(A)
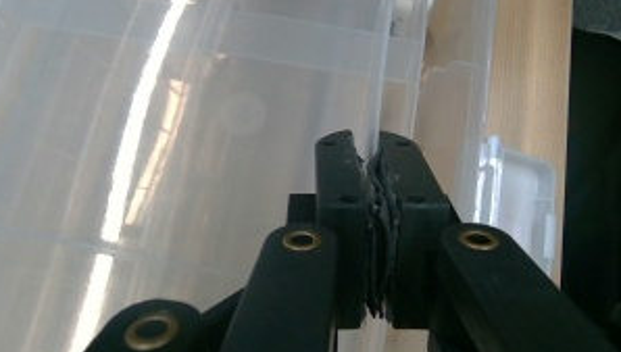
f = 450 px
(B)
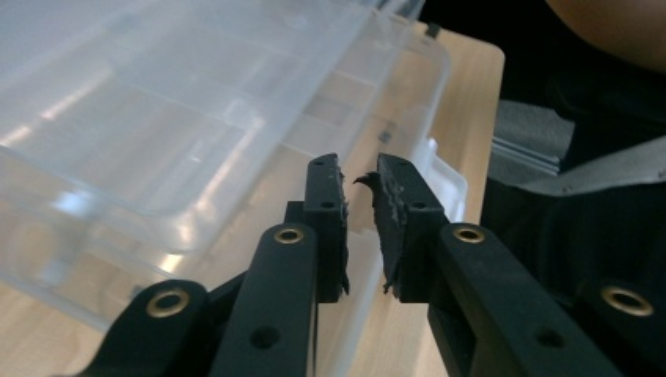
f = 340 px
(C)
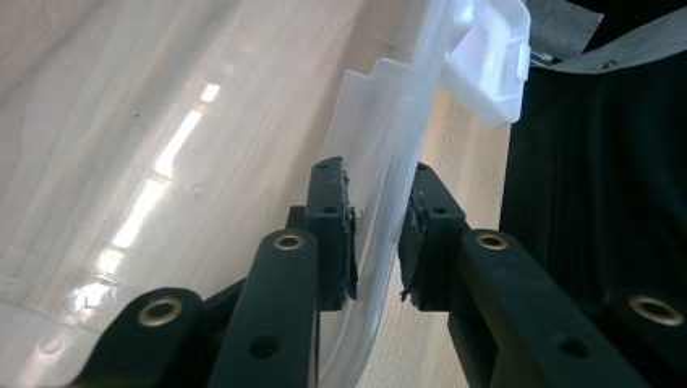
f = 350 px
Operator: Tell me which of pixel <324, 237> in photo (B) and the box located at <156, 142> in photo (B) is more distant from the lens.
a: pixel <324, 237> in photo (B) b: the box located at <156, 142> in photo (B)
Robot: b
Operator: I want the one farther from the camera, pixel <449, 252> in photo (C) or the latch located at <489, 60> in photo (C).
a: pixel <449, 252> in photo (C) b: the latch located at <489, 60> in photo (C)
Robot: b
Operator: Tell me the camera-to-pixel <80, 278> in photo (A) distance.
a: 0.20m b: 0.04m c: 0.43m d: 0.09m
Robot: a
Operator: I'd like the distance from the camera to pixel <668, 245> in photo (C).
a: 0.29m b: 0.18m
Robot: b
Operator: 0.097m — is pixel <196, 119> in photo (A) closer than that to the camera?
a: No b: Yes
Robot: a
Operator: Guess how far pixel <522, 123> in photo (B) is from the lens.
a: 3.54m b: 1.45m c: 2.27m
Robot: b
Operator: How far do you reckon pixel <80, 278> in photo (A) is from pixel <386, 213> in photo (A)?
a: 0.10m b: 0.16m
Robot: b
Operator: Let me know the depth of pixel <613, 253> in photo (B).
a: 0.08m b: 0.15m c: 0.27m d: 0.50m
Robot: c
